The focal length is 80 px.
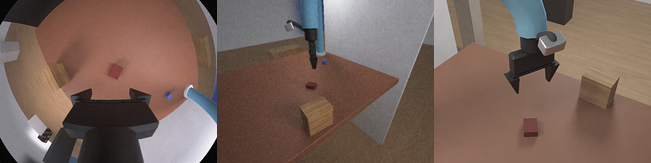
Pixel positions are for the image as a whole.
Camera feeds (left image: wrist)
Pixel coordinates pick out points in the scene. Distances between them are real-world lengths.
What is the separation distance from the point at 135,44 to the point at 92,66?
17.7 cm

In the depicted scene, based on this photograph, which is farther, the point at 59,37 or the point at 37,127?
the point at 37,127

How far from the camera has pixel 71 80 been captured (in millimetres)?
289

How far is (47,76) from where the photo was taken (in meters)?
0.201

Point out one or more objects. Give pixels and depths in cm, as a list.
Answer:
- block [115,71]: 25.5 cm

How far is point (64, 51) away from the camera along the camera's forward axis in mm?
253

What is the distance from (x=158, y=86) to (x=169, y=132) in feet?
1.200

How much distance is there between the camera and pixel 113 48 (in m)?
0.248

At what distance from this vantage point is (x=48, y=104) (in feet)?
4.256

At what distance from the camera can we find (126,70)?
27.0 cm

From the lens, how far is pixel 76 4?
0.605 feet

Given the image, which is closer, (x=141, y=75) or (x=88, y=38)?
(x=88, y=38)

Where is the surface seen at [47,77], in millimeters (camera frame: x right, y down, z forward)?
(-214, -12, 203)

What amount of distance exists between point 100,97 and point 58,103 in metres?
1.422

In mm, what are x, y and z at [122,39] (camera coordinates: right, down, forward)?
(50, -149, 236)

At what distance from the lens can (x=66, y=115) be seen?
53.20 inches

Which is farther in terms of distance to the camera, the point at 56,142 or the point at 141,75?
the point at 56,142

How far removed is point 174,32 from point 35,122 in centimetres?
324.4
